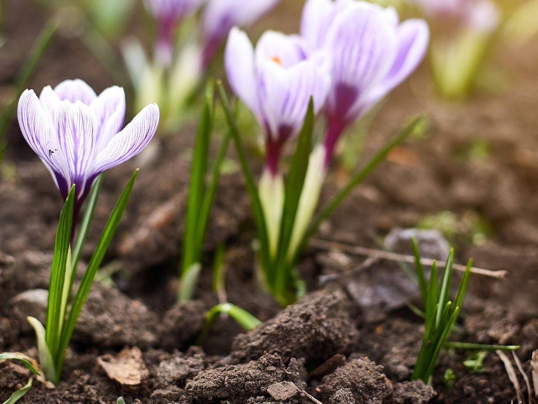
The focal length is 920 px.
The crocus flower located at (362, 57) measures 4.6 cm across.
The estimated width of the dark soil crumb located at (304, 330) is 2.1 cm.
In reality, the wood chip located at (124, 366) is 1.4 cm wide.
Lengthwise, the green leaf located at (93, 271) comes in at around 7.4 cm.
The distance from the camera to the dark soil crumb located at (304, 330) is 33.0 cm.
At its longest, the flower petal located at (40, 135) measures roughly 3.6 cm.
